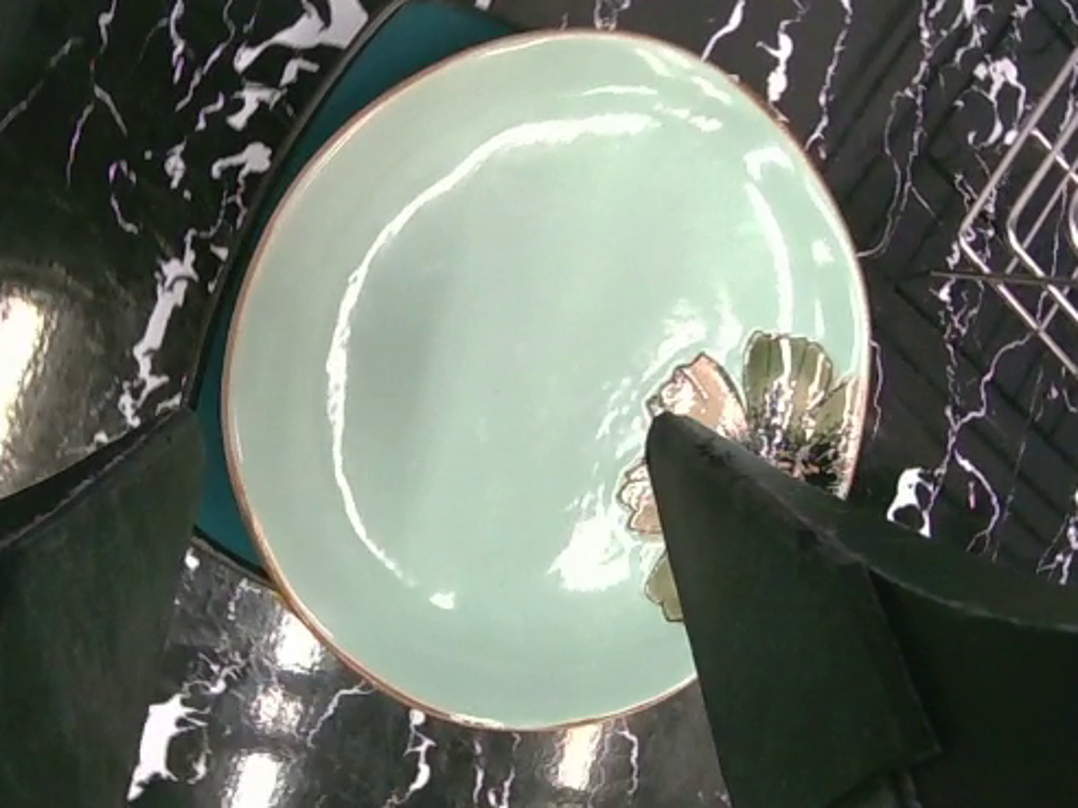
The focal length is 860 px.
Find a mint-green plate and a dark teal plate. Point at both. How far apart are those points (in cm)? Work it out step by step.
Mint-green plate: pixel (566, 237), depth ≈ 24.2 cm
Dark teal plate: pixel (421, 29), depth ≈ 24.3 cm
Offset across the image ≈ 7.2 cm
Depth offset = 24.3 - 24.2 = 0.1 cm
Straight-line distance = √(offset across the image² + depth offset²) = √(7.2² + 0.1²) = 7.2 cm
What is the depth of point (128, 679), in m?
0.115
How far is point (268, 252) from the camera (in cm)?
21.0
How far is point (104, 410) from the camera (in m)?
0.275
